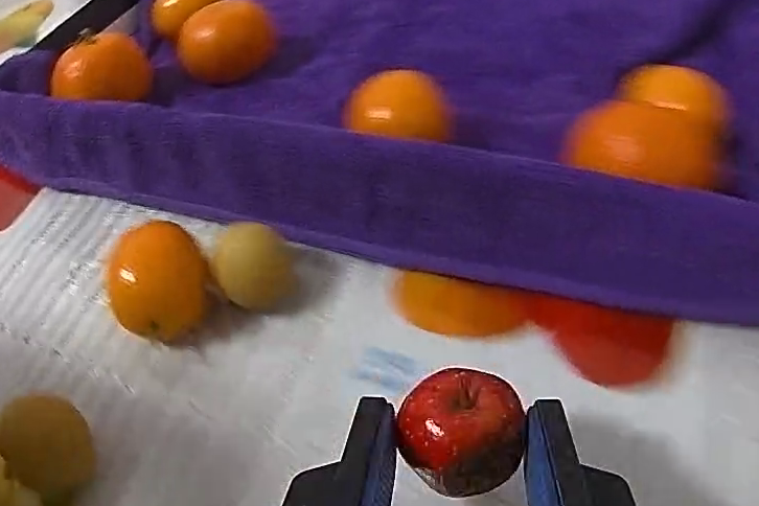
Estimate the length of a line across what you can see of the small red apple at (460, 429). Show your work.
Real size ≈ 2.3 cm
Edge pixels: (460, 368), (460, 497)
Size in pixels = 497 - 368 = 129 px
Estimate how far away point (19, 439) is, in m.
0.131
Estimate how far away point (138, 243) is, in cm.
16.4
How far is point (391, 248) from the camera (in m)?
0.183
